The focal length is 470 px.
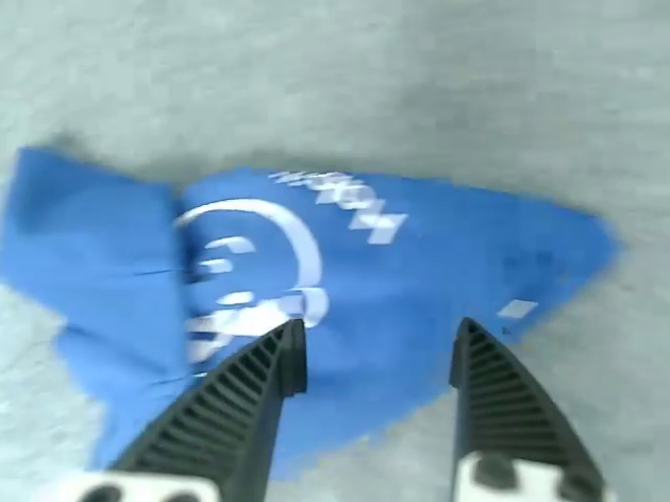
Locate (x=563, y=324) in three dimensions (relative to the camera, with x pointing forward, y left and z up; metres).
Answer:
(0.258, -0.126, -0.040)

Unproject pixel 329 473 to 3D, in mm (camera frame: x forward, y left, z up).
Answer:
(270, 2, -126)

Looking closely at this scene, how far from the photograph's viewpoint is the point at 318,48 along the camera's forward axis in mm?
270

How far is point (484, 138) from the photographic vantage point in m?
0.262

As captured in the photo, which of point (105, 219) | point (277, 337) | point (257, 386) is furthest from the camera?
point (105, 219)

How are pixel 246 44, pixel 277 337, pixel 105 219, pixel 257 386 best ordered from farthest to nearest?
pixel 246 44
pixel 105 219
pixel 277 337
pixel 257 386

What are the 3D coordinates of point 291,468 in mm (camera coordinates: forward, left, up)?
(272, 24, -124)

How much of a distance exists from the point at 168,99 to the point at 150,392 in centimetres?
16.6

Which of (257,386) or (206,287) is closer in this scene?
(257,386)

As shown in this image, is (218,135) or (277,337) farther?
(218,135)

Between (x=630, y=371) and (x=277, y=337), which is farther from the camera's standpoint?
(x=630, y=371)

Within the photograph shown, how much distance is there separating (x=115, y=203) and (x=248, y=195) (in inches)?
2.79

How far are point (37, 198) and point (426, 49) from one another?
228mm

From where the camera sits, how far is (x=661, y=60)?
0.253m

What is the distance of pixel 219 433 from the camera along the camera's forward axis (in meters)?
0.088

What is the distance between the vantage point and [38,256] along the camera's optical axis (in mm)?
246

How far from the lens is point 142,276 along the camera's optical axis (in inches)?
9.63

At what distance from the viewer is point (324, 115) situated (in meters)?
0.270

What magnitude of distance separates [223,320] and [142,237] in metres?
0.059

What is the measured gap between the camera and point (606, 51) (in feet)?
0.839

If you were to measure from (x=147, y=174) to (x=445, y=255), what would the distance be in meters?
0.178

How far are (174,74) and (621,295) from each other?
11.01 inches

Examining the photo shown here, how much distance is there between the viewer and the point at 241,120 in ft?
0.901
